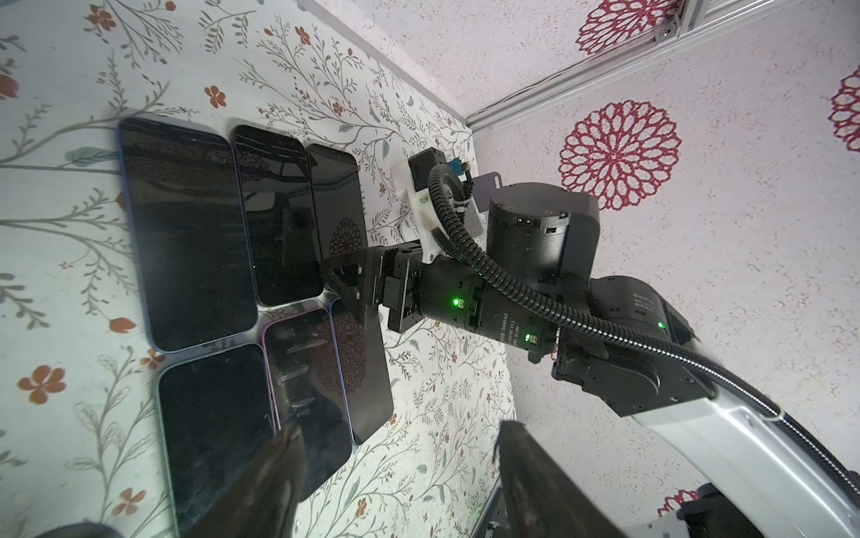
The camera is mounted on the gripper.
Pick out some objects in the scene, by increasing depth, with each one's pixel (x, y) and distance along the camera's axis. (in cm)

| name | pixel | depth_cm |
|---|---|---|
| black smartphone | [217, 413] | 21.3 |
| black smartphone | [182, 197] | 21.3 |
| black smartphone | [307, 391] | 27.3 |
| black smartphone | [273, 171] | 27.5 |
| black smartphone | [361, 351] | 33.3 |
| black smartphone | [336, 190] | 33.9 |

